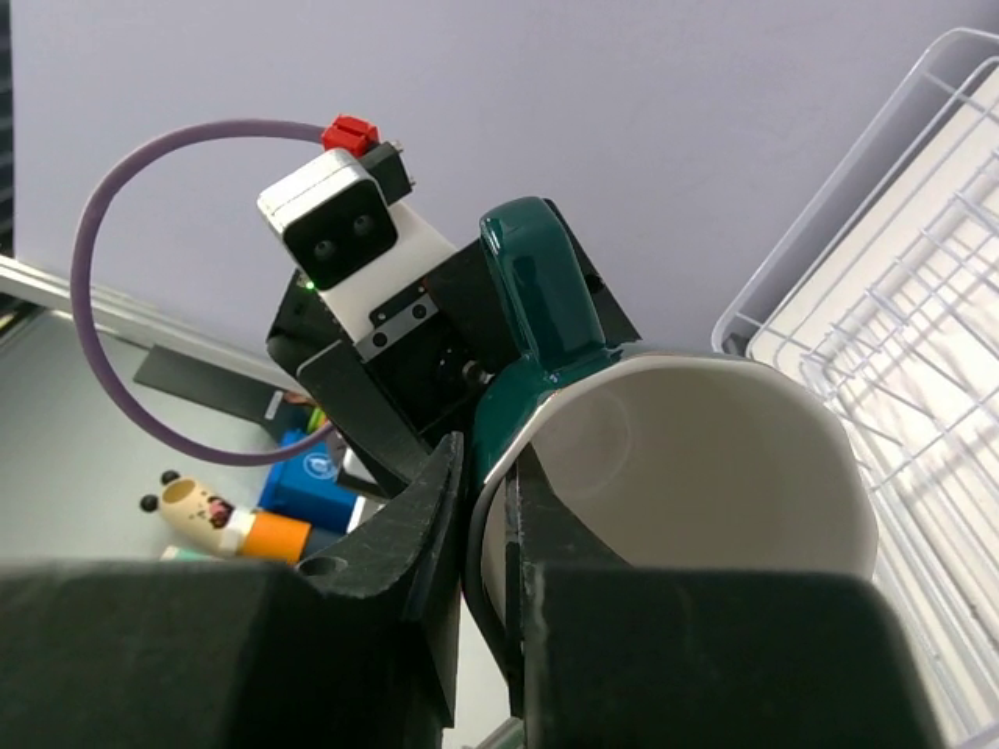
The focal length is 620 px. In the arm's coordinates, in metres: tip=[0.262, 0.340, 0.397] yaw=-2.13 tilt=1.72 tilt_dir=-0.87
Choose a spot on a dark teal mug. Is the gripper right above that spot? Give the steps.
Dark teal mug: pixel (695, 461)
Spot straight below the gripper: (735, 540)
Error right in the picture ≈ 0.009 m (as if seen from straight overhead; perspective puts the point's pixel left of the landing spot)
Error up in the picture ≈ 0.018 m
Picture right, in the arm's axes = (cos(yaw), sin(yaw)) = (cos(-2.13), sin(-2.13)) = (-0.531, -0.848)
Picture up, in the arm's axes = (-sin(yaw), cos(yaw)) = (0.848, -0.531)
Move = error right × picture right + error up × picture up = 0.009 × (-0.531, -0.848) + 0.018 × (0.848, -0.531) = (0.010, -0.017) m
New position = tip + move = (0.262, 0.340) + (0.010, -0.017) = (0.272, 0.323) m
Distance to move = √(0.010² + (-0.017)²) = 0.01972 m
Lined up (within 0.02 m)? 0.01972 < 0.02, so yes
